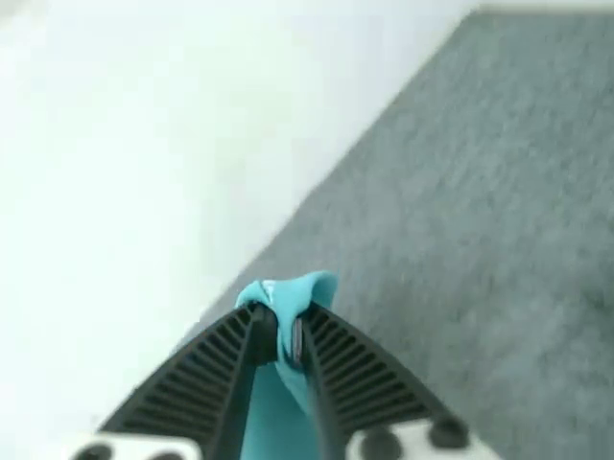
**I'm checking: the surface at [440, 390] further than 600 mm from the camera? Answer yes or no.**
No

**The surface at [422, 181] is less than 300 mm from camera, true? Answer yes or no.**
No

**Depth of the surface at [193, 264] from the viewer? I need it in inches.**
20.6 in

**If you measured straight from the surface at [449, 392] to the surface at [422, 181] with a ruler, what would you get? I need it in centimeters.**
24.6 cm

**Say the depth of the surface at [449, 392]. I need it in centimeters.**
36.2 cm

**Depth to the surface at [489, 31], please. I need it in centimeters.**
63.3 cm

